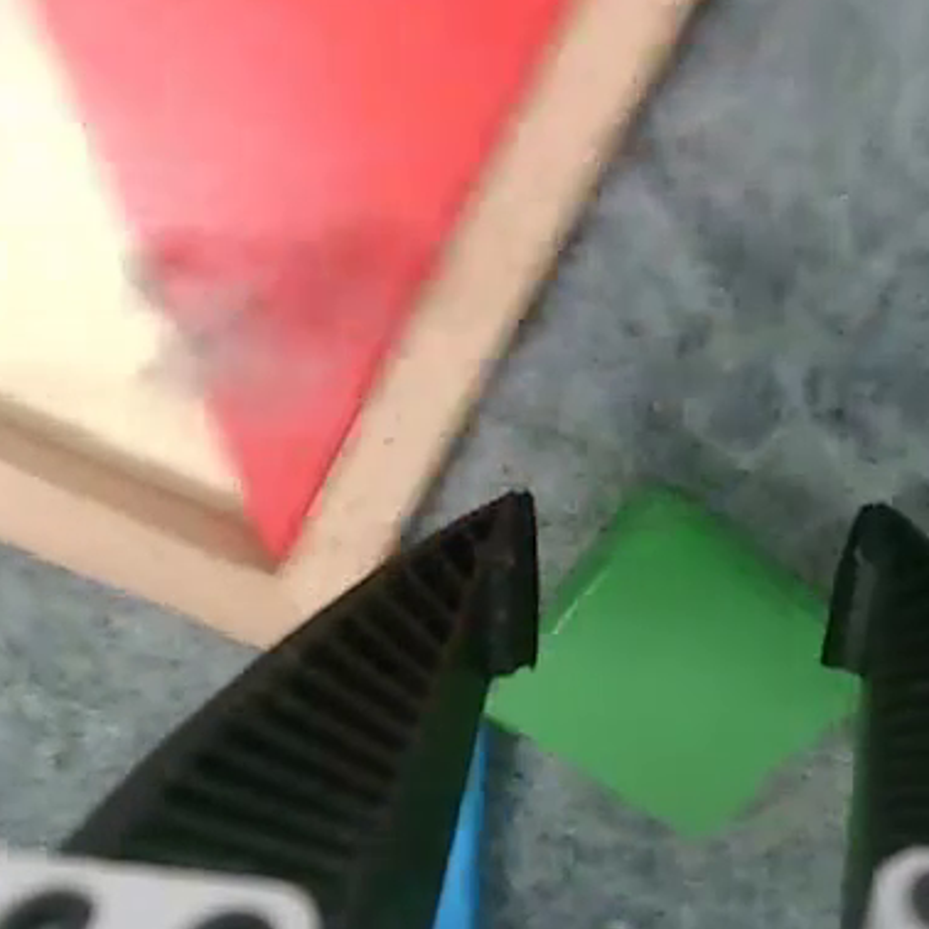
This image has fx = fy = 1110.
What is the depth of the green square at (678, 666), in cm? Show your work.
Actual span ≈ 3.6 cm
Opposite edges: (561, 590), (805, 748)
Span in the image = sqrt((805 - 561)^2 + (748 - 590)^2) = 291 px
Depth = focal length * actual span / span in the image = 1110 * 3.6 / 291 = 13.7 cm
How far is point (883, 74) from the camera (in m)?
0.122
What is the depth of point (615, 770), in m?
0.141
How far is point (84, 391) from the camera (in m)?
0.130
